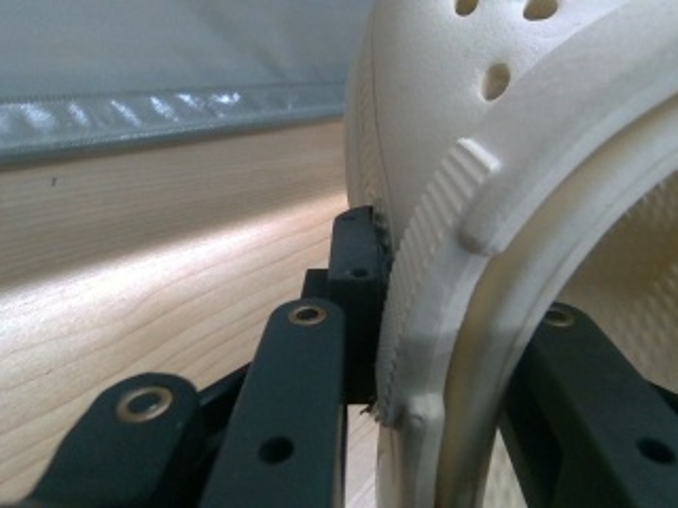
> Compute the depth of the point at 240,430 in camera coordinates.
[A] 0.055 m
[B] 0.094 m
A
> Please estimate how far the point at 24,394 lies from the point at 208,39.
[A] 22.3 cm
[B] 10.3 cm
A
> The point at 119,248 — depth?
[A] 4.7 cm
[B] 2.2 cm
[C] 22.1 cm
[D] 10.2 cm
C
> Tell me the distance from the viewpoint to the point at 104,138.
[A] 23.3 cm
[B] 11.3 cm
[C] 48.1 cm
A
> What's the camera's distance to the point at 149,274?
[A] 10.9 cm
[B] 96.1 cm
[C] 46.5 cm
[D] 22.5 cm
D
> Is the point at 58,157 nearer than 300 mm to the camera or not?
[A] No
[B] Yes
B
